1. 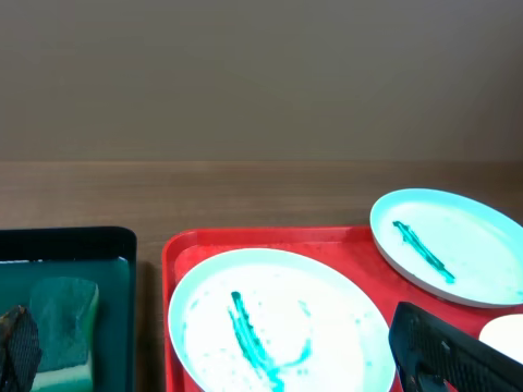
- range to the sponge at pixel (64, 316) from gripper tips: 8.5 in
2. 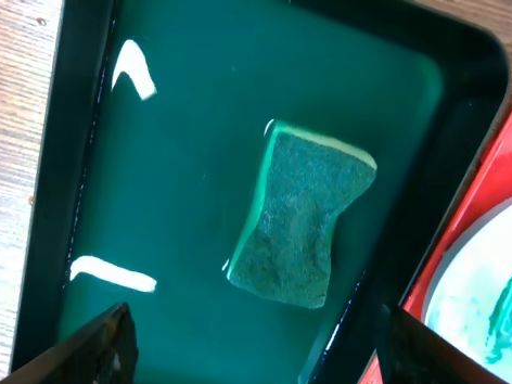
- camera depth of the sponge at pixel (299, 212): 7.0 in
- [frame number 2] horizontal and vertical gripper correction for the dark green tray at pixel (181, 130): left 1.6 in; up 0.8 in
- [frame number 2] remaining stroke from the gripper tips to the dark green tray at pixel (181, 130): 4.6 in
